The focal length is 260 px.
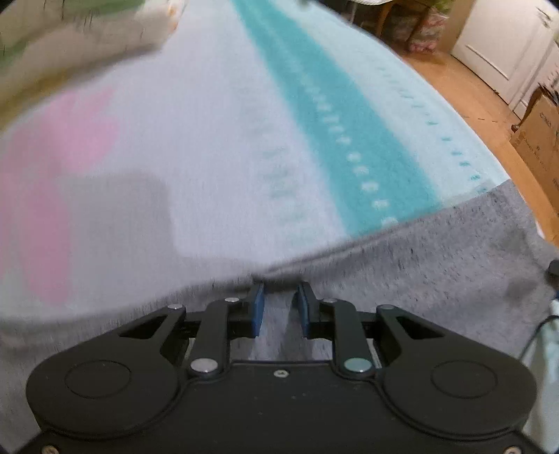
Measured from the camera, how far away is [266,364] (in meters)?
0.060

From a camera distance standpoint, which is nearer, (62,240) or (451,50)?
(62,240)

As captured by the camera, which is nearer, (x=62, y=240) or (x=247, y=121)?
(x=62, y=240)

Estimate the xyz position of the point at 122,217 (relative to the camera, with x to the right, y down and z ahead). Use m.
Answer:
(-0.127, -0.007, 0.175)

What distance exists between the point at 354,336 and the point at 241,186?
152mm

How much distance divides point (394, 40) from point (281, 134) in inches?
80.75

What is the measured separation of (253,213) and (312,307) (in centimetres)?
9.9

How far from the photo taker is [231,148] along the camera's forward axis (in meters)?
0.218

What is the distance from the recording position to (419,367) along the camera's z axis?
0.173 feet

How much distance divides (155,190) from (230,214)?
69mm

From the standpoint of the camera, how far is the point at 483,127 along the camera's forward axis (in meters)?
1.076

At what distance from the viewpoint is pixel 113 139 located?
216 mm

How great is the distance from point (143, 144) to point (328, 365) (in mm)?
242

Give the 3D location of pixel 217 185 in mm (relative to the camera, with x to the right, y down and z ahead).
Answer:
(-52, -31, 197)

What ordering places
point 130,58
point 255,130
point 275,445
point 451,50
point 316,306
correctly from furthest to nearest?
point 451,50 → point 130,58 → point 255,130 → point 316,306 → point 275,445

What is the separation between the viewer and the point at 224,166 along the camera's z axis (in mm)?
207

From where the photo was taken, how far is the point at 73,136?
8.51 inches

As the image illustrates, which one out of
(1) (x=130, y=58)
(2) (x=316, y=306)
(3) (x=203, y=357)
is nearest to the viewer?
(3) (x=203, y=357)

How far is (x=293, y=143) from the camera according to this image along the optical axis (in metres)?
0.228

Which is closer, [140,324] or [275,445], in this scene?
[275,445]

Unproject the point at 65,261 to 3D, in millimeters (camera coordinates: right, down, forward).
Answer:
(-176, 28, 152)

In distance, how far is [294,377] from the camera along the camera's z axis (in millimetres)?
55

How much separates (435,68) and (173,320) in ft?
7.086
